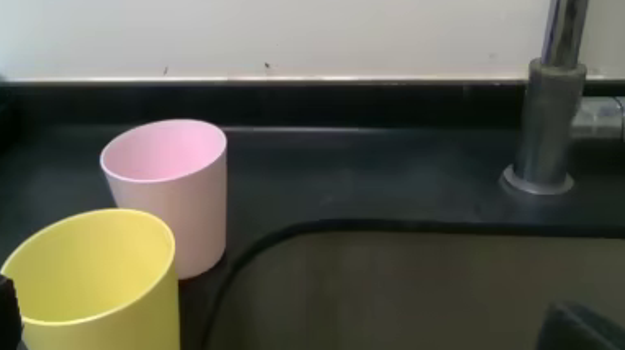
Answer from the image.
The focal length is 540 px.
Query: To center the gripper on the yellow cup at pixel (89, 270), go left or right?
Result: left
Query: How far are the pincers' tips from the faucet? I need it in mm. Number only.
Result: 323
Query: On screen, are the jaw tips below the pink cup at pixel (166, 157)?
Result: yes
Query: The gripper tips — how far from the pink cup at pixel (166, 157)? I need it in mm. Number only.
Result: 274
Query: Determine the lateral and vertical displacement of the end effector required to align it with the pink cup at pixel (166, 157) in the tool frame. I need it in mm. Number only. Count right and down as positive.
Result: [-79, 112]
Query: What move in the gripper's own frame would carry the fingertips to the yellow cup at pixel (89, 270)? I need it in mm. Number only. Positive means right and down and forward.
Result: [-95, 111, 127]
